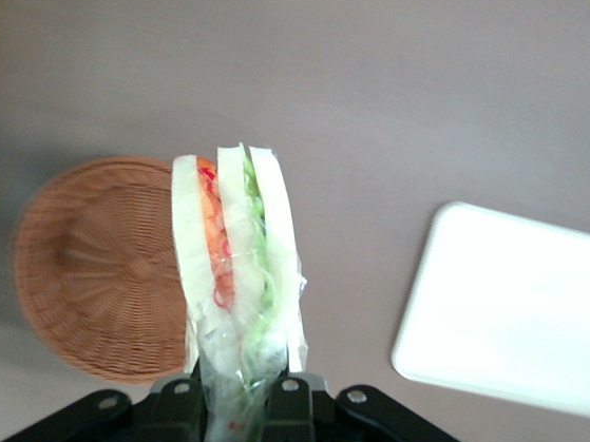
How far does point [203, 324] sit from point [575, 69] (inches)?

~24 inches

Work out how far point [575, 69] is from the camera's viewpoint. Answer in inches.

~21 inches

Could you estimate how far point [408, 121] is from the camera (inches)?

~21 inches

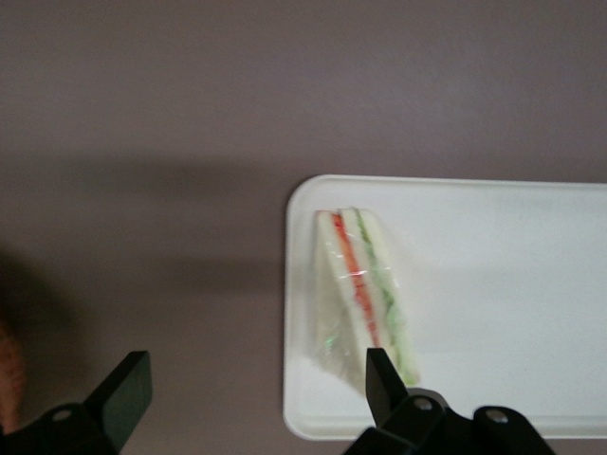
How far does point [490, 169] sit from point [149, 415] (inches)?

~16 inches

Work out how far point [344, 60] is from the camera's viewpoint. Answer in inches.

~12 inches

Could you estimate how far point [261, 46] is from the camera (inches)?

~11 inches

